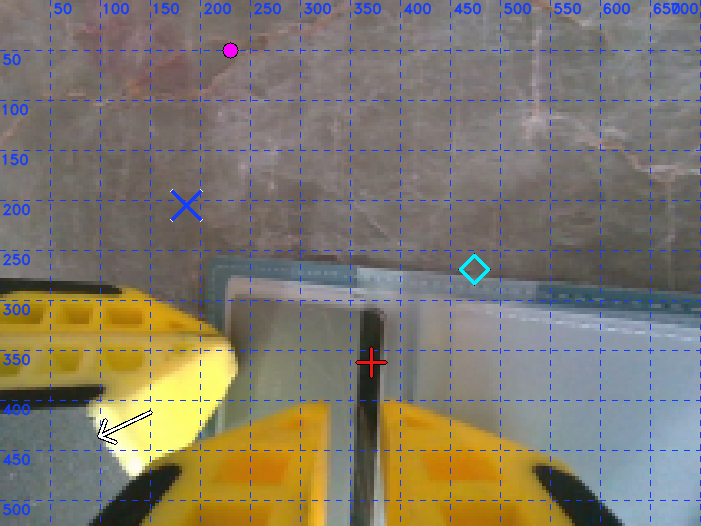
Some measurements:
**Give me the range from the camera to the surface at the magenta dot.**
roughly 5.4 inches

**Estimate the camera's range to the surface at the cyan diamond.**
roughly 3.8 inches

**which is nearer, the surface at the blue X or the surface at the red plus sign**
the surface at the red plus sign

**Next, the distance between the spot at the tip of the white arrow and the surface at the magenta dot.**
roughly 4.5 inches

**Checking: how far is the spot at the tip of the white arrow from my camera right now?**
roughly 3.6 inches

